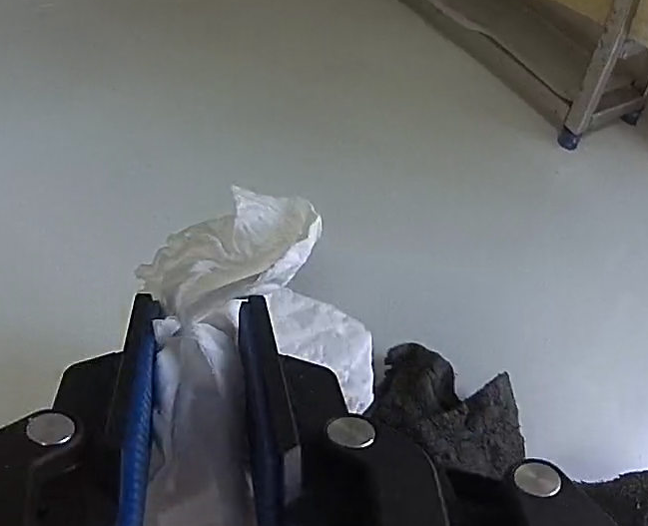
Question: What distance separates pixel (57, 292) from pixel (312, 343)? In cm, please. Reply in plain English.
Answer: Best guess: 11.2 cm.

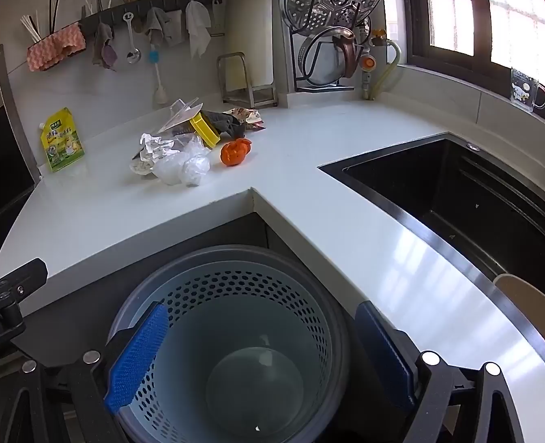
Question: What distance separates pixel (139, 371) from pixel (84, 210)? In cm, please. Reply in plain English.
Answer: Best guess: 34.6 cm.

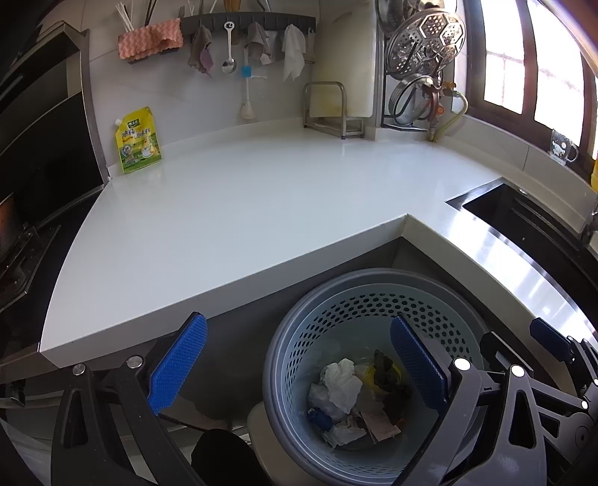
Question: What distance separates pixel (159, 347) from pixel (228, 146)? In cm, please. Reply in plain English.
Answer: Best guess: 60.4 cm.

